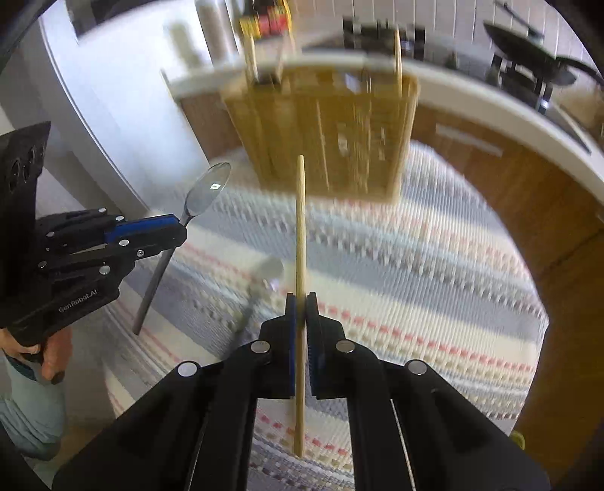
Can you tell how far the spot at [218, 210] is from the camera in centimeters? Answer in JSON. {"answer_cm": 30.5}
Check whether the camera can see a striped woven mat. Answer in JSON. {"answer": true}
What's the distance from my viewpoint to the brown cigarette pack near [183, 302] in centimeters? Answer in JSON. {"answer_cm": null}
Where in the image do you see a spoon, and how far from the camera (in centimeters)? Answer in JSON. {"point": [210, 187], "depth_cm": 19.2}
